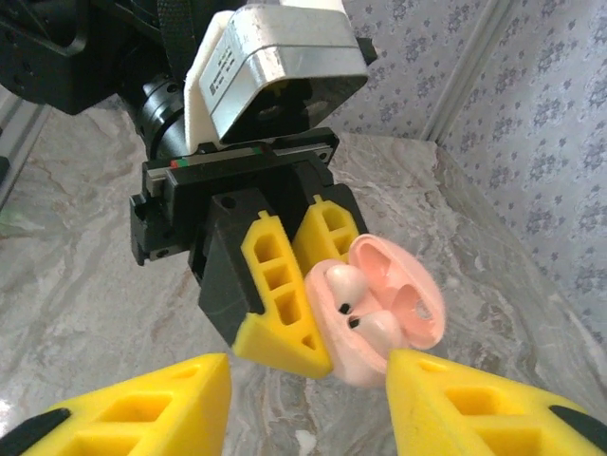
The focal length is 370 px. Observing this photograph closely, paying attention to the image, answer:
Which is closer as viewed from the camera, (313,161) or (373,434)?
(313,161)

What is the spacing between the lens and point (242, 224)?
0.453ft

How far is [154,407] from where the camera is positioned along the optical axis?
0.236 ft

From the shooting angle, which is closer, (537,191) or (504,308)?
(504,308)

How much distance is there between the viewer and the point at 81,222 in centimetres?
42.1

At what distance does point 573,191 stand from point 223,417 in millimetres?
624

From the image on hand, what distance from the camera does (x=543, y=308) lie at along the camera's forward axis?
49.8 cm

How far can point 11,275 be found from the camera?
356 mm

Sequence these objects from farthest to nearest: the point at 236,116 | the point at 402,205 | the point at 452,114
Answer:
the point at 452,114 → the point at 402,205 → the point at 236,116

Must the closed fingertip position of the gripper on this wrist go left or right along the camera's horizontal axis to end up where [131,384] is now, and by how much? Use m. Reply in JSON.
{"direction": "left", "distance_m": 0.036}

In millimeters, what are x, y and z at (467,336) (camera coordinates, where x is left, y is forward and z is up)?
(-191, 433, -127)

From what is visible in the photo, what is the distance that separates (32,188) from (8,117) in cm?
17.0

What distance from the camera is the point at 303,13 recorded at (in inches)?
4.11

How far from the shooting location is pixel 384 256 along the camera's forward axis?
14.3cm

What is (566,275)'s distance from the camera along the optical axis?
0.547 m

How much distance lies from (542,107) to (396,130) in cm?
28.6

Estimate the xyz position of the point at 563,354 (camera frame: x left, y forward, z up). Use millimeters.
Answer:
(-316, 448, -154)

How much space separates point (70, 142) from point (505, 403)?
600 millimetres

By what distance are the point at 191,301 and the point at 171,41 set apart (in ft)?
0.921

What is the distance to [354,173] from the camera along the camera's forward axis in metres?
0.627

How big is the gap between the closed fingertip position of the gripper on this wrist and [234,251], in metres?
0.055

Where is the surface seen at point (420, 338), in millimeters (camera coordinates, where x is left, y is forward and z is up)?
(-41, 130, -39)

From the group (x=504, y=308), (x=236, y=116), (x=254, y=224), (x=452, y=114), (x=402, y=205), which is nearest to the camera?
(x=236, y=116)

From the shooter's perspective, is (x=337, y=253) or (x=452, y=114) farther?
(x=452, y=114)

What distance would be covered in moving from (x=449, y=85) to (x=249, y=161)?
73.0cm

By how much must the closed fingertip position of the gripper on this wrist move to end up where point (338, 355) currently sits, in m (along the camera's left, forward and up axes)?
(-0.011, 0.039, -0.010)

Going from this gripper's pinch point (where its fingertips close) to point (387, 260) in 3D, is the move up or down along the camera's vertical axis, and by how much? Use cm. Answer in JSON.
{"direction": "up", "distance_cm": 2.3}
